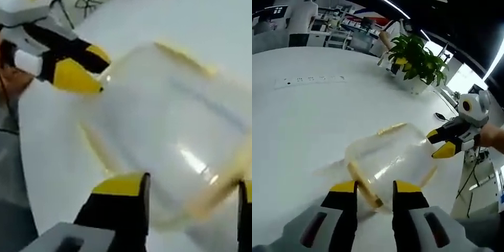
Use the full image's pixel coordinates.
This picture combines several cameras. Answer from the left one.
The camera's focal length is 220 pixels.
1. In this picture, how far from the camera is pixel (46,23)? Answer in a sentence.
I'd say 25.8 cm.
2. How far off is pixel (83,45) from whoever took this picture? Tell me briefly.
Estimated at 25.8 cm.
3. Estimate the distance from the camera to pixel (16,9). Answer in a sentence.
It's about 19.9 cm away.
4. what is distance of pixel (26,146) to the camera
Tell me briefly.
44.2 cm, roughly.
